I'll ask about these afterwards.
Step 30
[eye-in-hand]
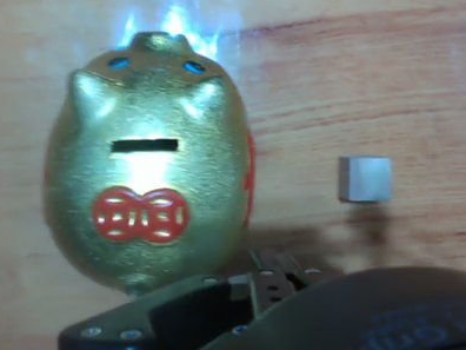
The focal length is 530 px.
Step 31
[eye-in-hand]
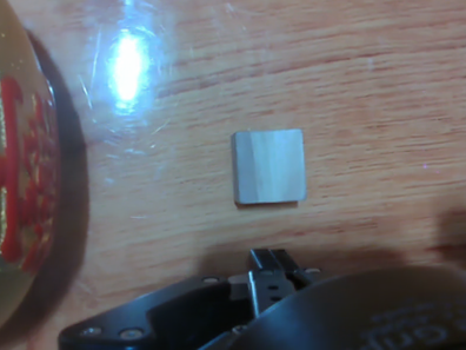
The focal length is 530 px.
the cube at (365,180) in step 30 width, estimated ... 3.6 centimeters
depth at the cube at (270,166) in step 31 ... 21.8 centimeters
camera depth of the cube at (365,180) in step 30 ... 36.7 centimeters
